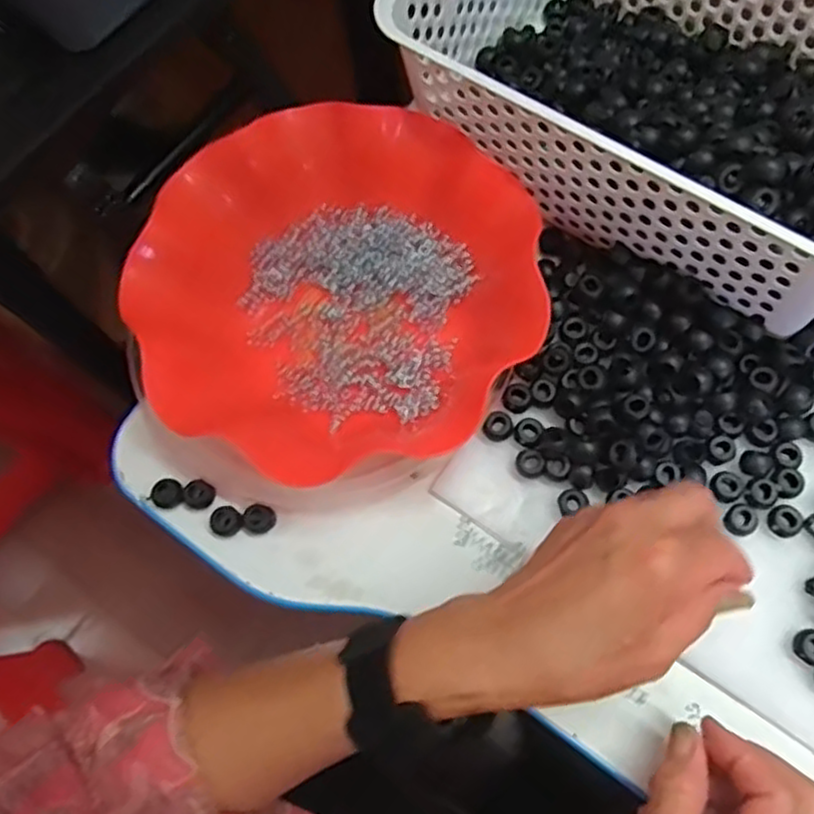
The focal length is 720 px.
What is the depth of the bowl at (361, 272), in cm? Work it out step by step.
Endpoints: (118, 299), (550, 302)
True span: about 25.7 cm
Span in pixels = sqrt((550 - 118)^2 + (302 - 299)^2) = 432 px
Depth = focal length * true span / span in pixels = 720 * 25.7 / 432 = 42.8 cm
